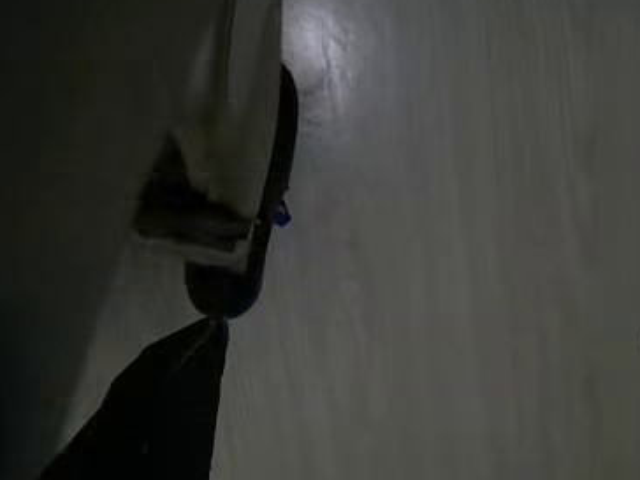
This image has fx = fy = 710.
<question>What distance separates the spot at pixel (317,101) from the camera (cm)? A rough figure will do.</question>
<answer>The camera is 50 cm from the spot at pixel (317,101).</answer>
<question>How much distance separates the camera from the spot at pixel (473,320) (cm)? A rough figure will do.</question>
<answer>55 cm.</answer>
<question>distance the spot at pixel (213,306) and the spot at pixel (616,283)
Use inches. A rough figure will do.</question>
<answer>Best guess: 12 in.</answer>
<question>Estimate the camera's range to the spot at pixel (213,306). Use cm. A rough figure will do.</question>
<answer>Approximately 46 cm.</answer>
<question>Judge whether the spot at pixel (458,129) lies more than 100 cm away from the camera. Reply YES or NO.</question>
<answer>NO</answer>
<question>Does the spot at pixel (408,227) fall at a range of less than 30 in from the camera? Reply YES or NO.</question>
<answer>YES</answer>
